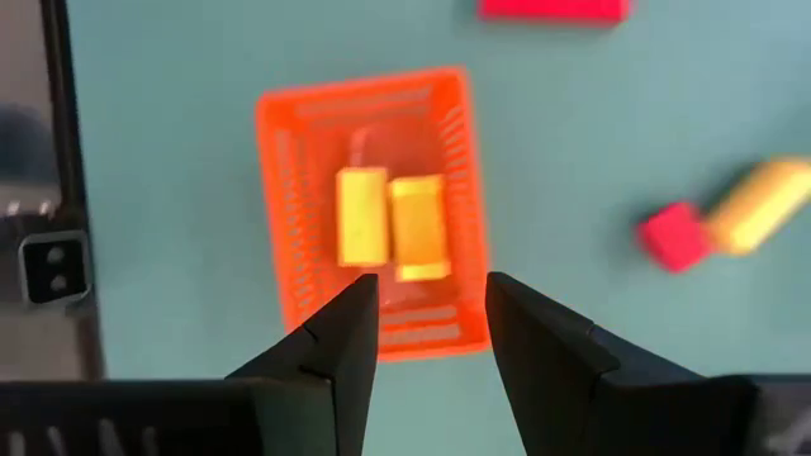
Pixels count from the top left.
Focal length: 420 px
In this image, would the orange tray near <297, 209> be right or left of the small red cube near <672, 237>? Return JSON. -> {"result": "left"}
In this image, should the gripper shift left or right to widen the gap between itself and the loose yellow block near <760, 204>? Return JSON. -> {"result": "left"}
Moving the gripper 0.1 m ahead, are its fingertips left short of the orange tray near <297, 209>? Return JSON. -> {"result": true}
Would the fingertips undershoot the loose yellow block near <760, 204> if the gripper advanced 0.08 m? Return JSON. -> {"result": true}
